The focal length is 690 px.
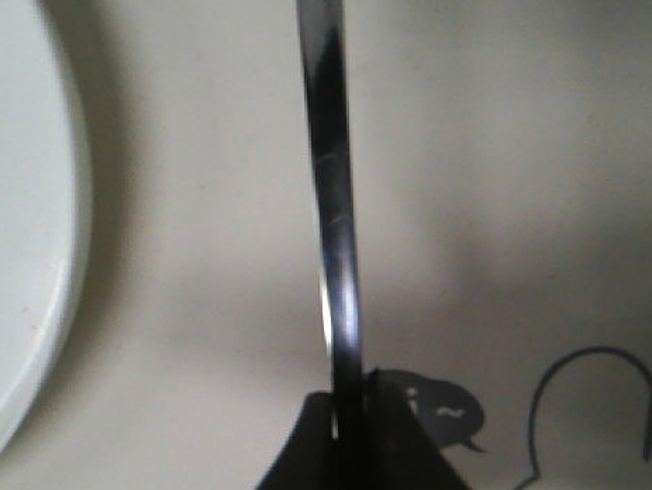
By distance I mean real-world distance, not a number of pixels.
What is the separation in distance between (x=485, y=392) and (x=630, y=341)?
0.106ft

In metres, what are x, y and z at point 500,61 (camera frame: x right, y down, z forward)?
(0.037, -0.039, 0.148)

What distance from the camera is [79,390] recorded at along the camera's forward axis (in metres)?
0.177

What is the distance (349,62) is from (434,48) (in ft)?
0.061

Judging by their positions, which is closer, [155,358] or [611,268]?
[611,268]

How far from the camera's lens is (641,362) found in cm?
14.6

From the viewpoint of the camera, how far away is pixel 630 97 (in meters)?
0.143

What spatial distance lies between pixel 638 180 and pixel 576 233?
0.053ft

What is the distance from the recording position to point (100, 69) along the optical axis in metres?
0.167

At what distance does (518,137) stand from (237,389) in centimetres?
8.7

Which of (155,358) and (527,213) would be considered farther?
(155,358)

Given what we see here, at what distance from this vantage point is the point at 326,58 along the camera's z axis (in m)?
0.092

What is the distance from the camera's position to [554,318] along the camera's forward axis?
150 millimetres

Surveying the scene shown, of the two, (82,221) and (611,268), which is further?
(82,221)

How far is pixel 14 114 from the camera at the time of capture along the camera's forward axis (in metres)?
0.173

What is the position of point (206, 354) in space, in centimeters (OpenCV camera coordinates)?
(-2.9, 2.6, 16.8)

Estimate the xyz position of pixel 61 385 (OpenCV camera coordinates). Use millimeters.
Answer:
(-67, 36, 178)

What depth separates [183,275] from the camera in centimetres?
16.7

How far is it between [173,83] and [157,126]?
0.42 inches

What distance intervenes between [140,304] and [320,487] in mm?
99

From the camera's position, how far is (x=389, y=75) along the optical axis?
0.503 feet
